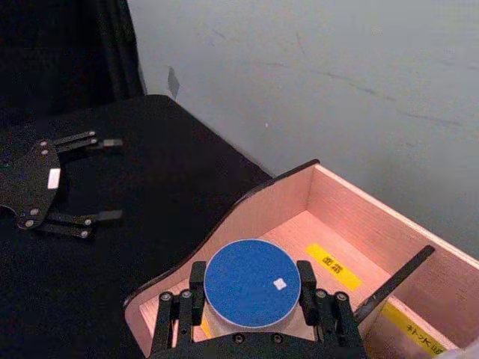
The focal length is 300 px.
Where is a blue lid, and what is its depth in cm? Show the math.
Pixel: (251, 283)
Edges: (204, 283), (300, 283)
Span in the image = 300 - 204 = 96 px
Physical span: about 4.6 cm
Distance = focal length * physical span / span in the image = 300 * 4.6 / 96 = 14.4 cm
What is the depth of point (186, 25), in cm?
52.9
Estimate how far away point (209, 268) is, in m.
0.15
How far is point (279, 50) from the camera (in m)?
0.36
